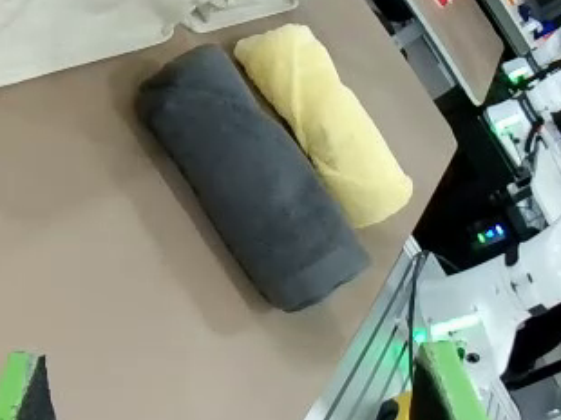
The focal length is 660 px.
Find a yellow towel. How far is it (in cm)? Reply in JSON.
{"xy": [290, 67], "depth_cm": 62.2}
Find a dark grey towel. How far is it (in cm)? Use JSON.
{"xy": [257, 189], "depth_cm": 46.8}
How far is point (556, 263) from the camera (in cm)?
87.6
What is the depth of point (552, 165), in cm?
219.8
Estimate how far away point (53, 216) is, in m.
0.400
